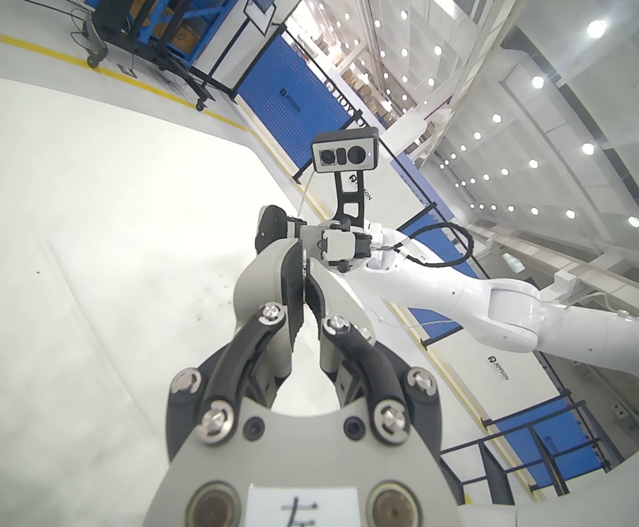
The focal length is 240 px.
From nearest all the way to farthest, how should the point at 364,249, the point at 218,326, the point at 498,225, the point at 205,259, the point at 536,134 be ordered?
the point at 364,249 → the point at 218,326 → the point at 205,259 → the point at 536,134 → the point at 498,225

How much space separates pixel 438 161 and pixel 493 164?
128.9 cm

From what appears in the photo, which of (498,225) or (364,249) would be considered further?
(498,225)

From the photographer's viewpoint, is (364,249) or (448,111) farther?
(448,111)

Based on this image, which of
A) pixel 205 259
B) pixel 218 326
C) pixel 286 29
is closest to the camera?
pixel 218 326

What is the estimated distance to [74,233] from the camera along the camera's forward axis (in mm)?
218

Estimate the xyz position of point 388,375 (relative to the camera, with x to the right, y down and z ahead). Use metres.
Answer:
(0.023, 0.033, 0.070)

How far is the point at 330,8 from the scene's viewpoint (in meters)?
5.171

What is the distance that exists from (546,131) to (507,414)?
4.498m

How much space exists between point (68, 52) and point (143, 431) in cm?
233.9

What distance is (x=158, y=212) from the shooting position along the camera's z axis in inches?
12.28

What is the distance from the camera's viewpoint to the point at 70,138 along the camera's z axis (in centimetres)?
26.3

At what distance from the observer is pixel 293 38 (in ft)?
9.202

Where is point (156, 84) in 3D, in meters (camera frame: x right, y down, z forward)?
(-1.293, -1.500, 1.886)

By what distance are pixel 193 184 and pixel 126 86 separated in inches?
78.10

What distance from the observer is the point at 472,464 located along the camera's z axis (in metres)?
2.577

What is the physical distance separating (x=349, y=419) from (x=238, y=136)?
3.045 m

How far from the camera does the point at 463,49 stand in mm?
3632

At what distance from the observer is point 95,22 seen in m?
1.465

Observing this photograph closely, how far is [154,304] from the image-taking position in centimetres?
24.4

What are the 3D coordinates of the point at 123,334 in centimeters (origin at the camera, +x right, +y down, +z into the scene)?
(-16.9, 6.4, 20.8)

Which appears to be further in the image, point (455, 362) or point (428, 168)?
point (428, 168)

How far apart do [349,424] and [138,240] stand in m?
0.301
